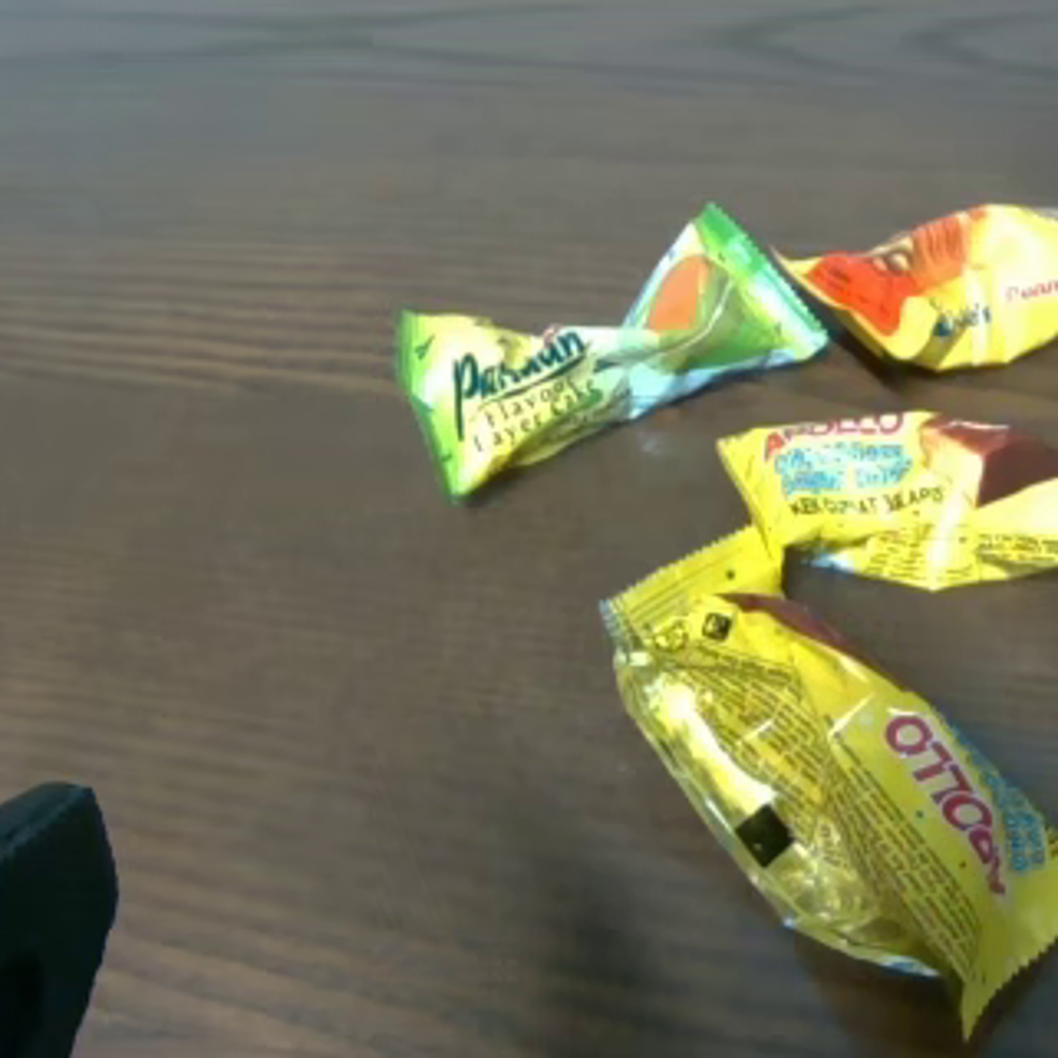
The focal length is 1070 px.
To fit around the yellow packet @ 901,852, the fingers should spread 50 millimetres.
Based on the photo, the length of the yellow packet @ 901,852 is estimated at 105 millimetres.
